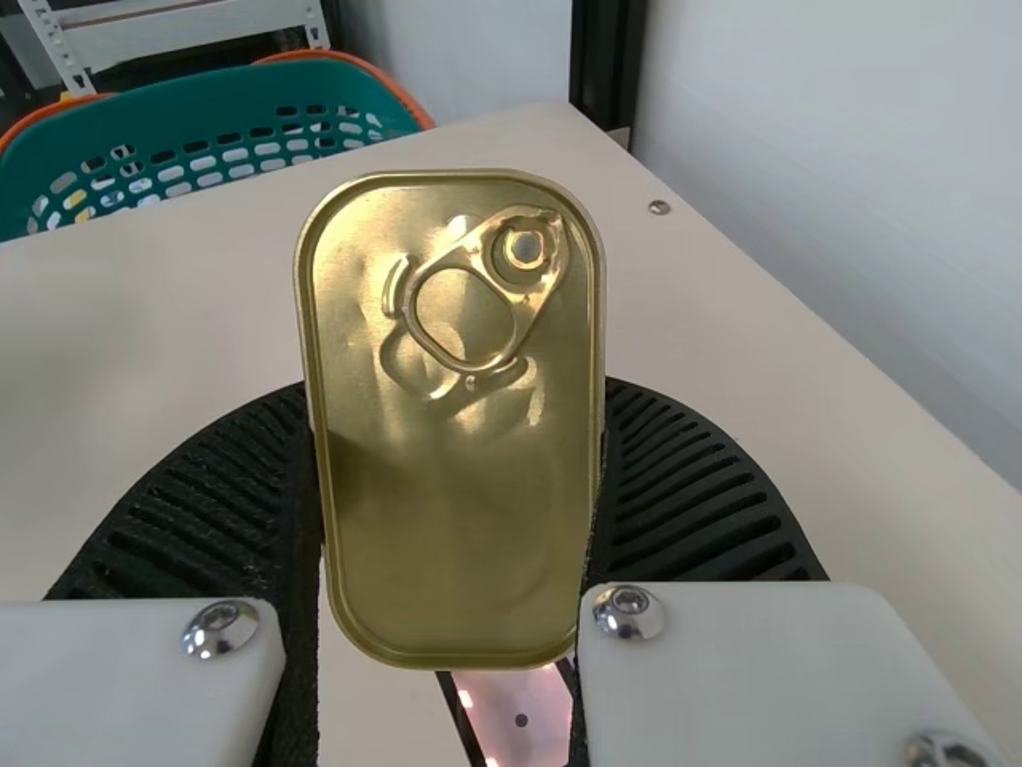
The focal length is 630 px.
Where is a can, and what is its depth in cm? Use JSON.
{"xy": [449, 286], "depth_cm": 10.1}
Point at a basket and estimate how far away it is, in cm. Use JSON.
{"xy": [101, 155], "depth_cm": 60.6}
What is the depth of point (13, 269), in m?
0.403
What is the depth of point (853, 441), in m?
0.286
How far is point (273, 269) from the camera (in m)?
0.386
